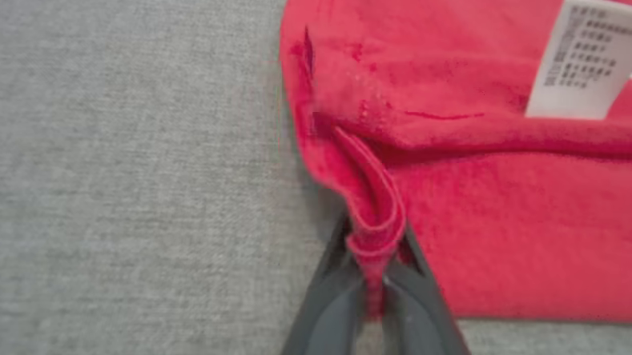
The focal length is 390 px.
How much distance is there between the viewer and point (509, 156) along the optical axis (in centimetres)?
10.0

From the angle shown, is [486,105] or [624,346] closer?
[624,346]

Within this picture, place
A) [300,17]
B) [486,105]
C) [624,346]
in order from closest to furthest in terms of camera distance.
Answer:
[624,346]
[486,105]
[300,17]

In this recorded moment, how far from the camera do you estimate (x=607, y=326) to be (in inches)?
3.31

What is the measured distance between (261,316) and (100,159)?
2.30 inches

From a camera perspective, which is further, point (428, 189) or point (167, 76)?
point (167, 76)

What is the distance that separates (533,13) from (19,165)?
0.641ft

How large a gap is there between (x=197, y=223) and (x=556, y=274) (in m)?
0.085

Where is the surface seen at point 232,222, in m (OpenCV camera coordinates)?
(-0.019, 0.011, 0.097)

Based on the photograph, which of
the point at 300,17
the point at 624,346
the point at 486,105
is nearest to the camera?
the point at 624,346

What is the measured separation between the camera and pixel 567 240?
0.088 meters

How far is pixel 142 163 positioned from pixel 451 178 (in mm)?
79

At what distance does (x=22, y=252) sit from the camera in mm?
92

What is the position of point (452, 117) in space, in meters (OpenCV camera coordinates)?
(0.040, -0.018, 0.109)

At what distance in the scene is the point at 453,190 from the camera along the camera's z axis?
0.316 ft

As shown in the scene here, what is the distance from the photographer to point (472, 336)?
0.268 ft

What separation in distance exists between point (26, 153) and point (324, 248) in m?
0.078

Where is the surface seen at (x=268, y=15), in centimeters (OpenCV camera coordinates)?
(-1.7, -6.1, 15.4)

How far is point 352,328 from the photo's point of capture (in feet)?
0.227

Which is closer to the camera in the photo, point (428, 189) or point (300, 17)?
point (428, 189)

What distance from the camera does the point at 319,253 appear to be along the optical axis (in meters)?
0.092

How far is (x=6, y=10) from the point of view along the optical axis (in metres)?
0.147
